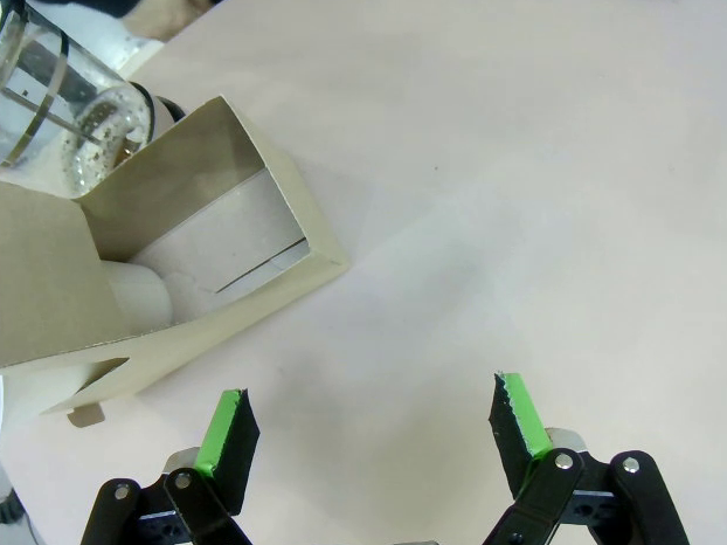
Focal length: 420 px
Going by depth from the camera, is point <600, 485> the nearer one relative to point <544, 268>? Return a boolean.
True
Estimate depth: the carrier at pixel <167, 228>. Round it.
0.26 m
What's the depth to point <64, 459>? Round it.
0.26 m
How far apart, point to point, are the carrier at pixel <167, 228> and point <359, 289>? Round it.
0.13 m
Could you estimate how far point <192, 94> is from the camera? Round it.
0.27 m
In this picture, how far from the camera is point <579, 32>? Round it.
0.24 m
